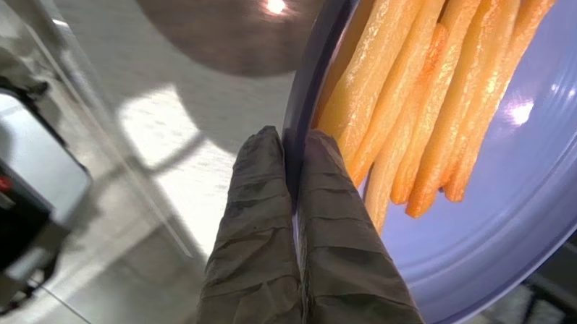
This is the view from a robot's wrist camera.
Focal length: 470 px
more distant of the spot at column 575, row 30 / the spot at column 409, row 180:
The spot at column 575, row 30.
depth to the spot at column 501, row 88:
17.9 cm.
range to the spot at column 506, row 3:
16.3 cm.
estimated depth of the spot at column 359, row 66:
13.8 cm.
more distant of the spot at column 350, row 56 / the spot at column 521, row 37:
The spot at column 521, row 37.
